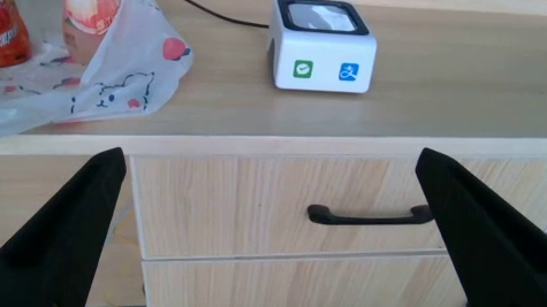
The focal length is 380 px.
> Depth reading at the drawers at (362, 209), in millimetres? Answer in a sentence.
Judging by eye, the drawers at (362, 209) are 386 mm from the camera.
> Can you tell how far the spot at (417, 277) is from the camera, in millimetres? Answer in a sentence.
Judging by eye, the spot at (417, 277) is 467 mm from the camera.
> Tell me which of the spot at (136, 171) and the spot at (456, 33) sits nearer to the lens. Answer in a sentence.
Of the two, the spot at (136, 171) and the spot at (456, 33), the one nearest the camera is the spot at (136, 171).
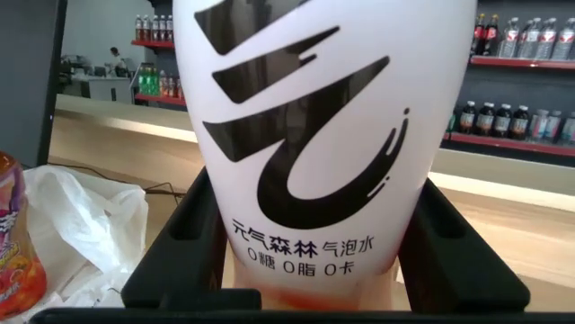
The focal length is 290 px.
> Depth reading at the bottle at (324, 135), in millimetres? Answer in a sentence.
Judging by eye, the bottle at (324, 135) is 58 mm from the camera.
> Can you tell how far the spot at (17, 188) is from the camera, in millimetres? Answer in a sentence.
Judging by eye, the spot at (17, 188) is 319 mm from the camera.
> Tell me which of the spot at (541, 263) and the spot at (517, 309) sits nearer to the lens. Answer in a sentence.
Of the two, the spot at (541, 263) and the spot at (517, 309), the one nearest the camera is the spot at (517, 309).
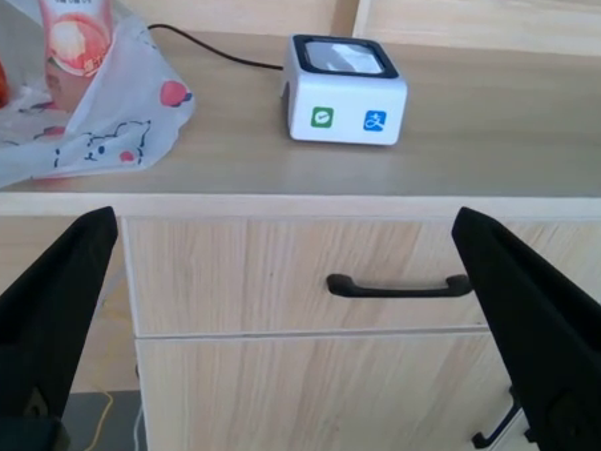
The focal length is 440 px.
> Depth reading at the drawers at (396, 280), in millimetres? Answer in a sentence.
Judging by eye, the drawers at (396, 280) are 392 mm from the camera.
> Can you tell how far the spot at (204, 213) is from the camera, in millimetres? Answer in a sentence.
Judging by eye, the spot at (204, 213) is 309 mm from the camera.
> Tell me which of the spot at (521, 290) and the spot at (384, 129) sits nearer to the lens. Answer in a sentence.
Of the two, the spot at (521, 290) and the spot at (384, 129), the one nearest the camera is the spot at (521, 290).
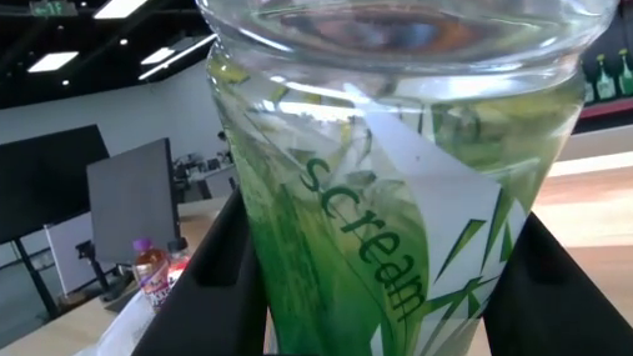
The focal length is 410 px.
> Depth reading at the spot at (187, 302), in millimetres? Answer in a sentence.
Judging by eye, the spot at (187, 302) is 77 mm from the camera.
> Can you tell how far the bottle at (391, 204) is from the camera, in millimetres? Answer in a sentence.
Judging by eye, the bottle at (391, 204) is 67 mm from the camera.
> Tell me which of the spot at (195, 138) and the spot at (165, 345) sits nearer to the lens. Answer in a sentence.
Of the two, the spot at (195, 138) and the spot at (165, 345), the one nearest the camera is the spot at (165, 345).
